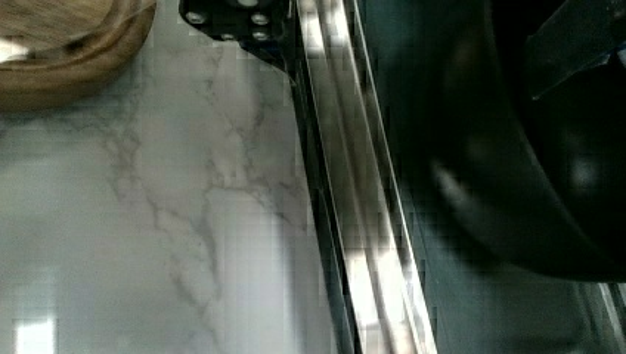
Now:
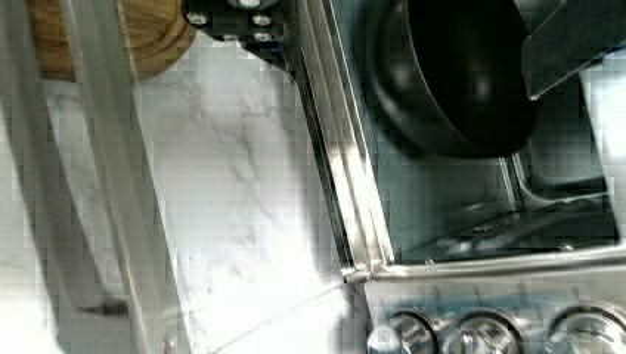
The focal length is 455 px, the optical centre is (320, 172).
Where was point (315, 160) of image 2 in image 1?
[320, 269]
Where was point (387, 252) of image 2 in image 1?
out of view
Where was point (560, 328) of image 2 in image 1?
out of view
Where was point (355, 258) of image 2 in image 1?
out of view
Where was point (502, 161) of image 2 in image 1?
[605, 290]
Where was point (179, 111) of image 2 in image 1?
[90, 171]
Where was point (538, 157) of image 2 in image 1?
out of view
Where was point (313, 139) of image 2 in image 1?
[320, 233]
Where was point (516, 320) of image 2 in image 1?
out of view
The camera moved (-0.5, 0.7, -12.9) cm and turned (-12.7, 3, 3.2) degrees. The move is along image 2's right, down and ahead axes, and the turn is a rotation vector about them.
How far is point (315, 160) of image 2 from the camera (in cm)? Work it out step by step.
In image 1: (320, 269)
Lens distortion: small
Without the rotation = (320, 269) rotated by (12.7, -3, -3.2) degrees = (299, 167)
Parallax in x = 299 − 315 = -16 px
Pixels from centre = 299 − 320 = -21 px
Depth = (focal length × move right − pixels from centre × move ahead) / parallax = (455 × (-0.5) − (-21) × (-12.9)) / (-16) = (-227.5 − 270.9) / (-16) = -498.4 / (-16) = 31.1 cm
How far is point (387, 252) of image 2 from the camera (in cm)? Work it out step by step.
In image 1: out of view, so can't triangulate
Depth by eye ≈ 31.3 cm
